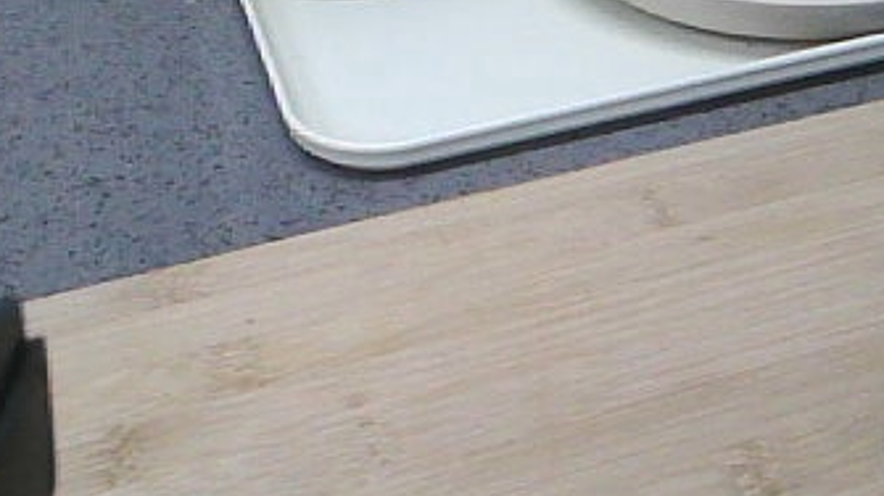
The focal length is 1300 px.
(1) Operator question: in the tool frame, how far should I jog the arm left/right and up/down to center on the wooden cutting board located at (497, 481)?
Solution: right: 0.8 cm and down: 10.7 cm
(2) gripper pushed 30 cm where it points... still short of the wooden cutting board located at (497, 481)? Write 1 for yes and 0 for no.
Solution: 0
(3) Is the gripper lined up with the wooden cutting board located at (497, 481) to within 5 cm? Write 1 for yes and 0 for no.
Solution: 0
